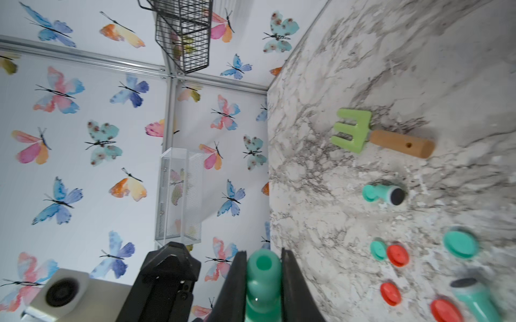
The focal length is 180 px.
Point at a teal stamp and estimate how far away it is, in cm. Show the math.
Position in the image: (263, 279)
Edge pixels: (246, 285), (280, 285)
Span in the image = 280 - 246 = 34 px
True span ~ 1.4 cm
Distance from the camera = focal length * true span / span in the image = 180 * 1.4 / 34 = 7.4 cm
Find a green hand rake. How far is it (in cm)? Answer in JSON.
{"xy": [355, 131], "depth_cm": 33.4}
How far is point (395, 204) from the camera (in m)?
0.25
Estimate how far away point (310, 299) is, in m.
0.07
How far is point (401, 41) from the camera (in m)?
0.27
